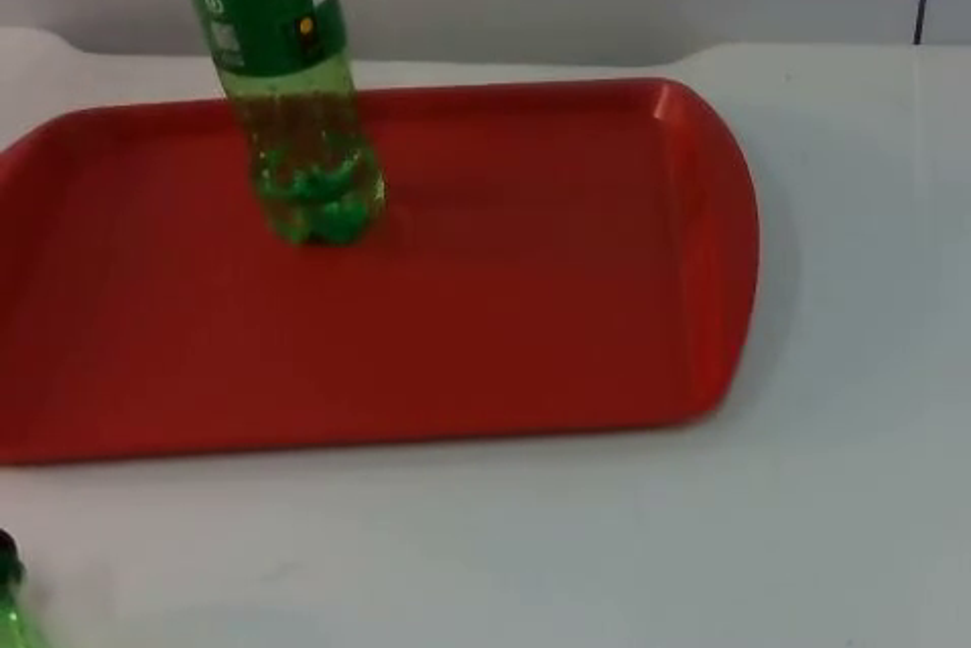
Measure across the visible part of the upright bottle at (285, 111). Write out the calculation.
Real size ~ 5.4 cm
Edge pixels: (239, 123), (356, 95)
Apparent size = sqrt((356 - 239)**2 + (123 - 95)**2) = 120 px
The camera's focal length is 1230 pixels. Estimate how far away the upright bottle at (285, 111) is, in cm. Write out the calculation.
Distance from the camera = focal length * real size / apparent size = 1230 * 5.4 / 120 = 55.4 cm
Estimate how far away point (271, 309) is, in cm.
58.7
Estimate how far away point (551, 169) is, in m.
0.651
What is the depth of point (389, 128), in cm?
67.9
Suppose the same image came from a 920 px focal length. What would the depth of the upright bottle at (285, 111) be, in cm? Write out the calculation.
Distance from the camera = focal length * real size / apparent size = 920 * 5.4 / 120 = 41.4 cm
